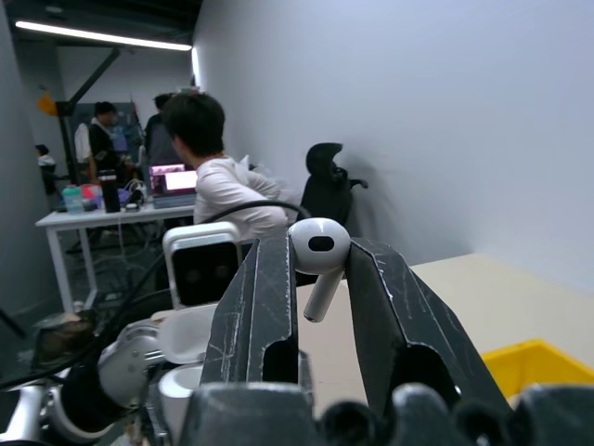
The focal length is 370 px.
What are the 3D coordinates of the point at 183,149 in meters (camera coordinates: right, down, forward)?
(-0.351, -0.238, 1.188)

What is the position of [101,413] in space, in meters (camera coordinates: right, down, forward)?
(-0.153, 0.154, 0.293)

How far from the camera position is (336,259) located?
0.100m

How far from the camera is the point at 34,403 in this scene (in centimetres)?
29.8

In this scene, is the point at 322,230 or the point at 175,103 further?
the point at 175,103

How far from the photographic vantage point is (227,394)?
4.6 cm

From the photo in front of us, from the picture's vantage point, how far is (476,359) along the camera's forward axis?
60mm

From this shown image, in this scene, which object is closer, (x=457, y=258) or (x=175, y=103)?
(x=457, y=258)

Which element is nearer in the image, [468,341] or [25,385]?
[468,341]

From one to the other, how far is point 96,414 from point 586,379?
469 millimetres

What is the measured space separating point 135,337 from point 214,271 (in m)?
0.107

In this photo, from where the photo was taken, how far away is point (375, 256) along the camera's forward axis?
0.262 ft

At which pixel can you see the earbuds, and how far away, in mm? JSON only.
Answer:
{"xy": [321, 251], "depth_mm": 99}

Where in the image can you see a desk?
(112, 217)

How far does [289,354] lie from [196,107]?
117.7 cm

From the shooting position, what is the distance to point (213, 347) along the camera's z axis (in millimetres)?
60

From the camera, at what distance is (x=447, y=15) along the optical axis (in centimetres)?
89.8

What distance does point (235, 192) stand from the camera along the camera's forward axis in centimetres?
109.1

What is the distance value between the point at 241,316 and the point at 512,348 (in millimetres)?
457
